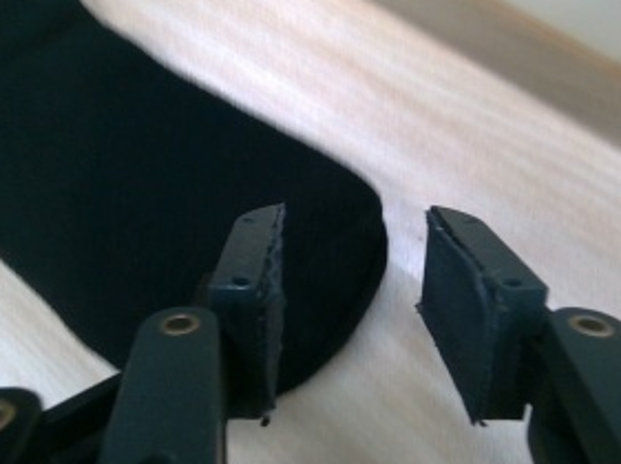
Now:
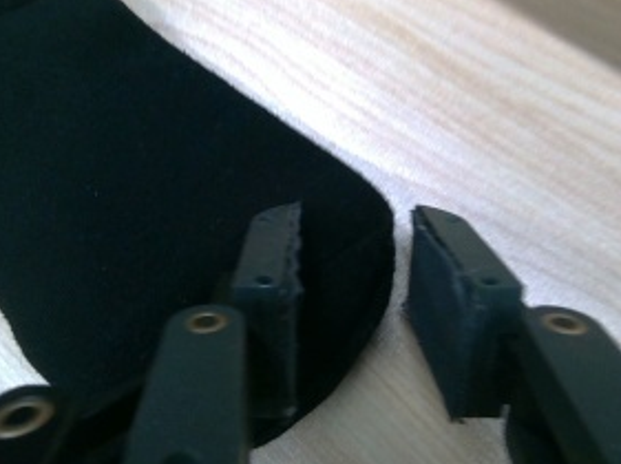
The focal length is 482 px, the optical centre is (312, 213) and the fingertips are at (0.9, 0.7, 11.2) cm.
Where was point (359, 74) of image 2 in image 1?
[316, 95]
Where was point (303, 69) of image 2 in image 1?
[272, 92]
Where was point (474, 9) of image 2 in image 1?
[410, 43]
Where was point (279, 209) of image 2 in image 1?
[262, 211]
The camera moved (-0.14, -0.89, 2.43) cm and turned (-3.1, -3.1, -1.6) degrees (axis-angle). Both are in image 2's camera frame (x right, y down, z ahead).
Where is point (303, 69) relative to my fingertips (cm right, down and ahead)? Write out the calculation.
Same point in image 1: (272, 92)
Lens distortion: small
Corrected for the turn = (272, 92) rotated by (3.1, 3.1, 1.6) degrees = (302, 64)
Parallax in y = 64 - 69 = -5 px, too small to triangulate
Depth by eye ≈ 13.5 cm
Right of the camera = (x - centre x) × depth / focal length = (303 - 312) × 13.5 / 482 = -0.3 cm
Down from the camera = (y - centre y) × depth / focal length = (69 - 213) × 13.5 / 482 = -4.0 cm
From the fingertips = (right, down, depth) - fingertips = (-0.3, -4.0, 13.5) - (0.9, 0.7, 11.2) = (-1.2, -4.7, 2.3) cm
Between the fingers? no
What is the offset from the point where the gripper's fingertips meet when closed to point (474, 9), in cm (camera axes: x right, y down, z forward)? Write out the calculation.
Same point in image 1: (410, 43)
Lens distortion: small
Corrected for the turn = (410, 43) rotated by (3.1, 3.1, 1.6) degrees = (445, 14)
Parallax in x = 445 - 474 = -29 px
Pixels from centre = 445 - 312 = 133 px
Depth = (focal length × move right - pixels from centre × move ahead) / parallax = (482 × (-0.14) - 133 × 2.43) / (-29) = (-67.48 - 323.19) / (-29) = -390.67 / (-29) = 13.5 cm
Right of the camera = (x - centre x) × depth / focal length = (474 - 312) × 13.5 / 482 = 4.5 cm
Down from the camera = (y - centre y) × depth / focal length = (9 - 213) × 13.5 / 482 = -5.7 cm
From the fingertips = (right, down, depth) - fingertips = (4.5, -5.7, 13.5) - (0.9, 0.7, 11.2) = (3.6, -6.4, 2.3) cm
Between the fingers? no
